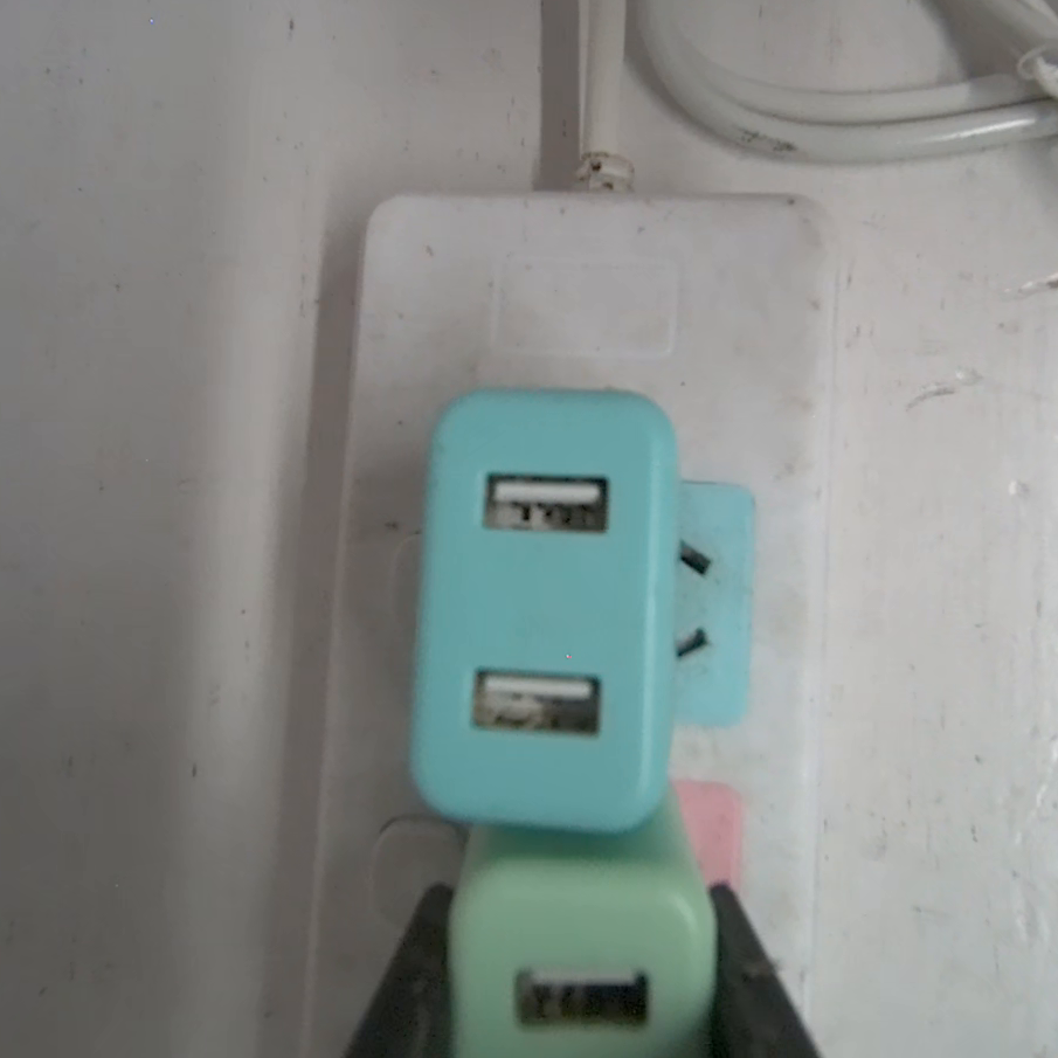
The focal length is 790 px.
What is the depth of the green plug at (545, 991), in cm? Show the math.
Physical size ≈ 2.5 cm
Endpoints: (450, 990), (712, 993)
Size in the image = √((712 − 450)² + (993 − 990)²) = 262 px
Depth = focal length × physical size / size in the image = 790 × 2.5 / 262 = 7.5 cm
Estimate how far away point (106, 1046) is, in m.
0.157
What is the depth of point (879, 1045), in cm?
14.0
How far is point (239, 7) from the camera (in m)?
0.170
